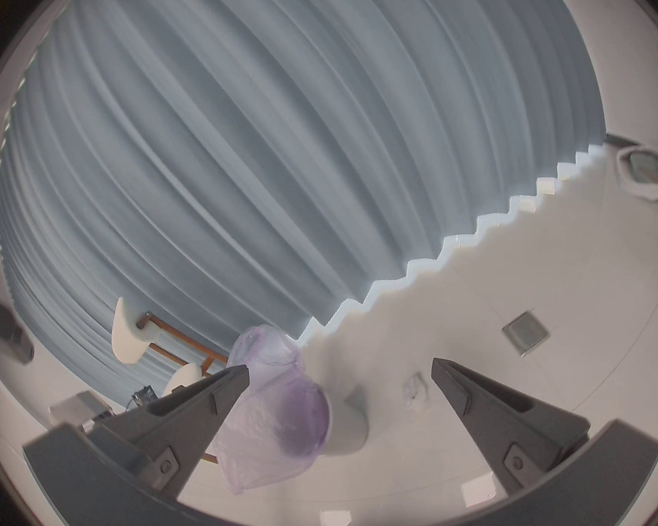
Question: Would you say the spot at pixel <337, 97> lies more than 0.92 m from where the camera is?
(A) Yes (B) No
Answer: (B) No

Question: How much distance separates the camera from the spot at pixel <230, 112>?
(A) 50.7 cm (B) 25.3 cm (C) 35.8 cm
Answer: (A) 50.7 cm

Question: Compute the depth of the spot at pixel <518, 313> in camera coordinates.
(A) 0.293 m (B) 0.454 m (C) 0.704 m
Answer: (B) 0.454 m

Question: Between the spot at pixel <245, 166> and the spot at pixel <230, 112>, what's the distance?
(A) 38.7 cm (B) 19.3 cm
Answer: (B) 19.3 cm

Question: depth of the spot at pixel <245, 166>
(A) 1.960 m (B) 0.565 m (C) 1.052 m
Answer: (B) 0.565 m

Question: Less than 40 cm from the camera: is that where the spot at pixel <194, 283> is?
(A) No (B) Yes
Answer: (A) No

